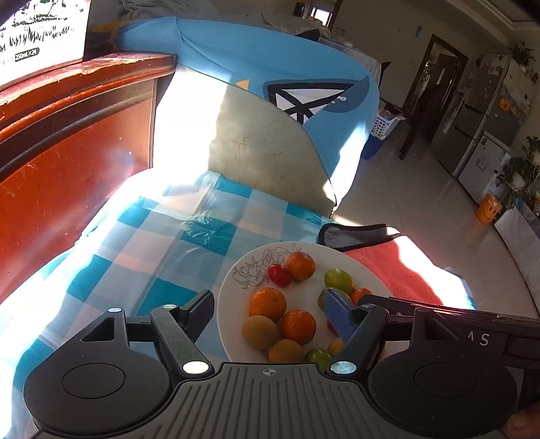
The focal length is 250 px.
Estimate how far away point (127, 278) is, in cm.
21.5
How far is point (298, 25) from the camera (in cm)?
136.0
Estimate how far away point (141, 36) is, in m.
0.252
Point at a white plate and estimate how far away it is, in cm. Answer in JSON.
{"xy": [246, 276], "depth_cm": 24.6}
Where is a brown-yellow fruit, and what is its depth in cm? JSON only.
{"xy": [259, 331], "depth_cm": 18.8}
